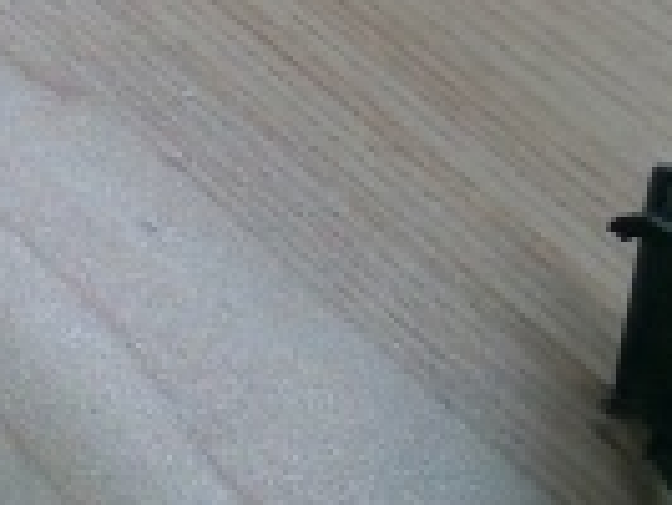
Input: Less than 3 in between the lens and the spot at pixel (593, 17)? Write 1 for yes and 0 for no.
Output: 0
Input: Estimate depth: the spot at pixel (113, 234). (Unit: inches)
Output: The spot at pixel (113, 234) sits about 4.3 in away.
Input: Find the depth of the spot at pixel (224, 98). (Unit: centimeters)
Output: I'd say 11.7 cm.
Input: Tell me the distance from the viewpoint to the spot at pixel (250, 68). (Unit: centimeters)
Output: 12.0 cm or so.
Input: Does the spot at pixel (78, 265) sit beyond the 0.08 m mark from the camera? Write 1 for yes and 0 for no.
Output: 1
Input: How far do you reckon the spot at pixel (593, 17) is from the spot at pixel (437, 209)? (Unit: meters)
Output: Around 0.032 m.
